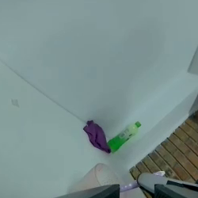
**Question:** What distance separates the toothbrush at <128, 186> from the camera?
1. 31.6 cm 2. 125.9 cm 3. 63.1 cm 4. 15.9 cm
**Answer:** 4.

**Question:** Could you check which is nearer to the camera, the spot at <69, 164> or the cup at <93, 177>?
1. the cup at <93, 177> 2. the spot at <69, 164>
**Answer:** 1.

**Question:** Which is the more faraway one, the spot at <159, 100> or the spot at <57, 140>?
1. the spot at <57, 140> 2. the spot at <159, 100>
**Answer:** 2.

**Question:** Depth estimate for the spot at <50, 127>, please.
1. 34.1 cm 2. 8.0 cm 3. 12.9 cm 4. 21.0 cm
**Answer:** 1.

